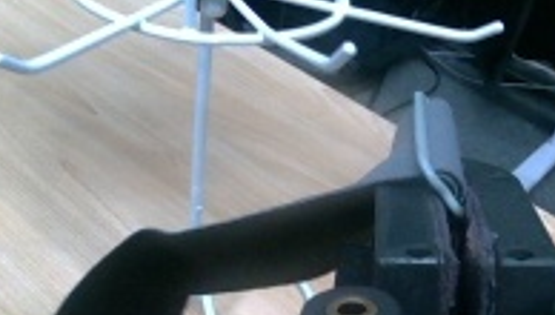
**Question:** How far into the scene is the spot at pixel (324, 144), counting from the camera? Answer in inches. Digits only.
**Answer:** 21

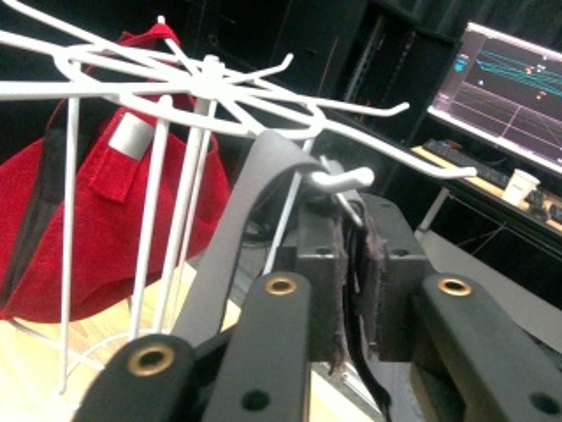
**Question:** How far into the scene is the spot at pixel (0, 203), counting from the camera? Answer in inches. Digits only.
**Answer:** 14

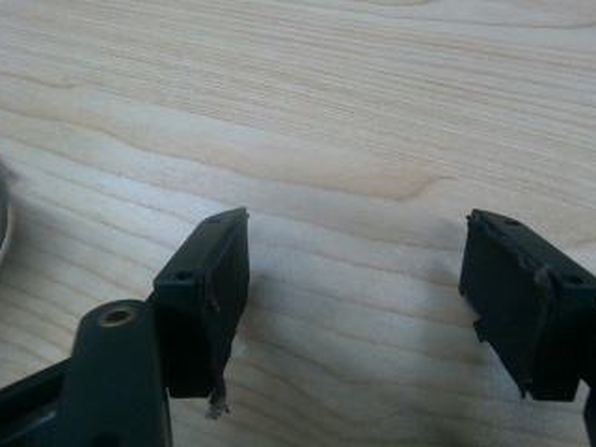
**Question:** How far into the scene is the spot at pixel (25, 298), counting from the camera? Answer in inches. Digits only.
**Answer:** 4

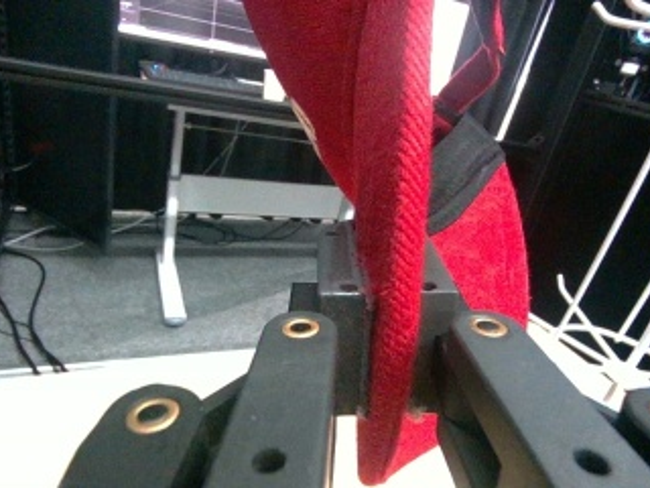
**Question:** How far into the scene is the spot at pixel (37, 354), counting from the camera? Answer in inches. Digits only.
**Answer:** 49

